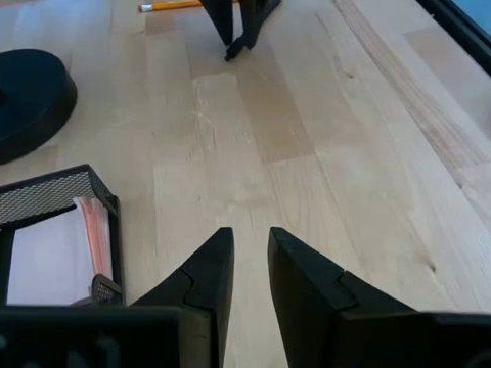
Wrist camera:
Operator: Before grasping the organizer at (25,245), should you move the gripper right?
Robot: no
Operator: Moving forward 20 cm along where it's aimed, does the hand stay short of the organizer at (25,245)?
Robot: no
